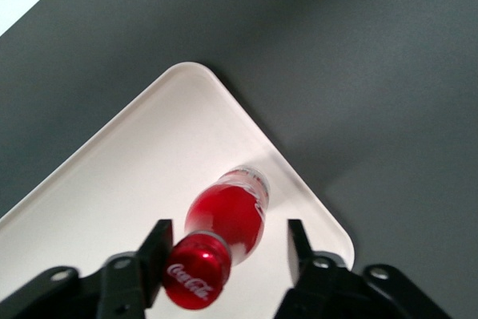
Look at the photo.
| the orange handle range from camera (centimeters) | No orange handle visible |
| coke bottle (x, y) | (226, 228) |
